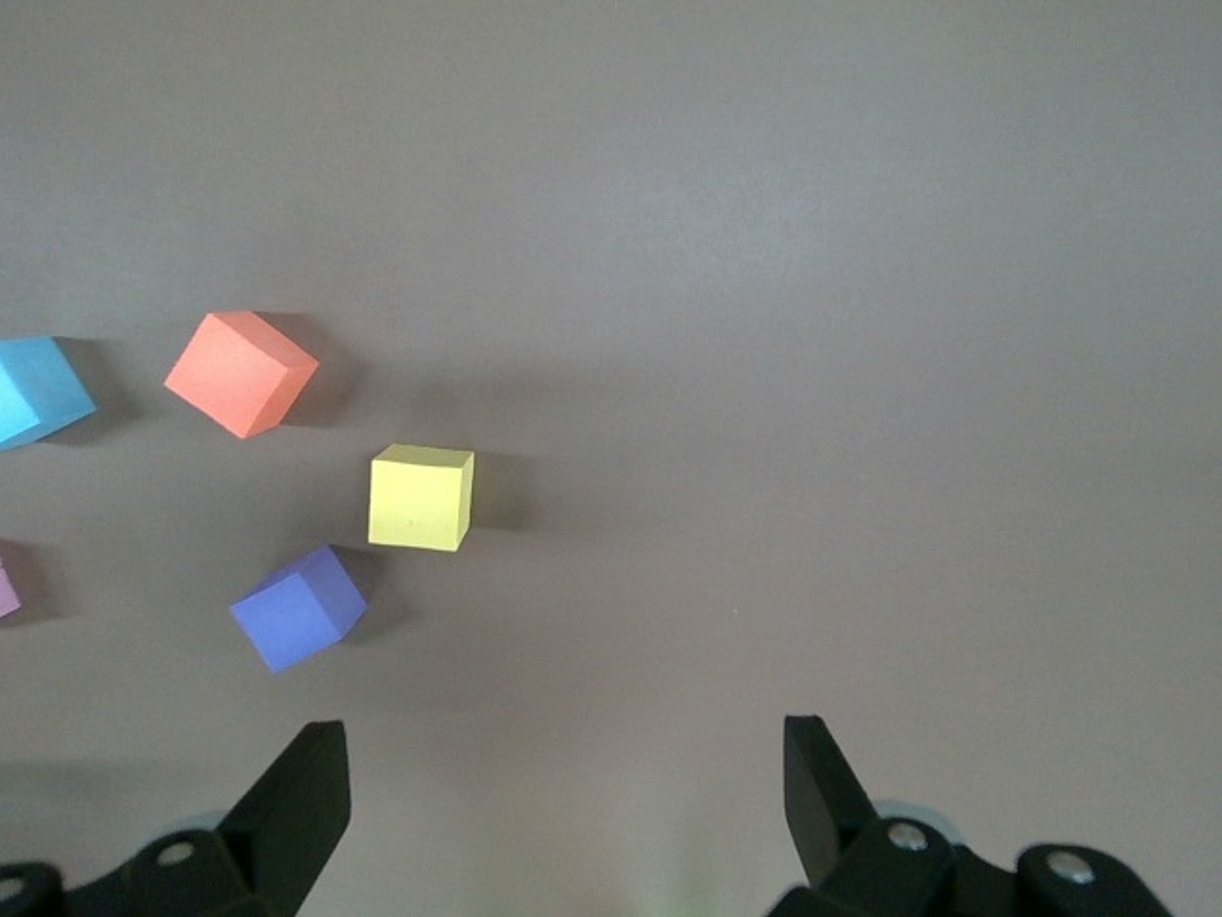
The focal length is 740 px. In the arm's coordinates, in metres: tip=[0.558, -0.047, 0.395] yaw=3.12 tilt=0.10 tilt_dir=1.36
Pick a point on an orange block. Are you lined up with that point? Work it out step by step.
Orange block: at (239, 371)
Where the gripper would land: (605, 426)
Offset right in the image ~ -0.242 m
Offset up in the image ~ 0.050 m
Image right, in the arm's axes = (cos(yaw), sin(yaw)) = (cos(3.12), sin(3.12)) = (-1.000, 0.022)
Image up, in the arm's axes = (-sin(yaw), cos(yaw)) = (-0.022, -1.000)
Move = offset right * image right + offset up * image up = -0.242 * (-1.000, 0.022) + 0.050 * (-0.022, -1.000) = (0.241, -0.055) m
Goal = tip + move = (0.558, -0.047) + (0.241, -0.055) = (0.799, -0.102) m
Length of the move = sqrt(0.241**2 + (-0.055)**2) = 0.247 m
Lined up (within 0.02 m)? 0.247 >= 0.02, so no
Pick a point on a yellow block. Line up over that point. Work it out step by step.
Yellow block: at (422, 486)
Where the gripper would land: (605, 426)
Offset right in the image ~ -0.124 m
Offset up in the image ~ -0.030 m
Image right, in the arm's axes = (cos(yaw), sin(yaw)) = (cos(3.12), sin(3.12)) = (-1.000, 0.022)
Image up, in the arm's axes = (-sin(yaw), cos(yaw)) = (-0.022, -1.000)
Move = offset right * image right + offset up * image up = -0.124 * (-1.000, 0.022) + (-0.030) * (-0.022, -1.000) = (0.125, 0.027) m
Goal = tip + move = (0.558, -0.047) + (0.125, 0.027) = (0.683, -0.020) m
Length of the move = sqrt(0.125**2 + 0.027**2) = 0.128 m
Lined up to begin with (within 0.02 m)? 0.128 >= 0.02, so no
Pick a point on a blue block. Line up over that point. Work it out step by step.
Blue block: at (302, 610)
Where the gripper would land: (605, 426)
Offset right in the image ~ -0.216 m
Offset up in the image ~ -0.121 m
Image right, in the arm's axes = (cos(yaw), sin(yaw)) = (cos(3.12), sin(3.12)) = (-1.000, 0.022)
Image up, in the arm's axes = (-sin(yaw), cos(yaw)) = (-0.022, -1.000)
Move = offset right * image right + offset up * image up = -0.216 * (-1.000, 0.022) + (-0.121) * (-0.022, -1.000) = (0.219, 0.116) m
Goal = tip + move = (0.558, -0.047) + (0.219, 0.116) = (0.777, 0.069) m
Length of the move = sqrt(0.219**2 + 0.116**2) = 0.248 m
Lined up to begin with (within 0.02 m)? 0.248 >= 0.02, so no
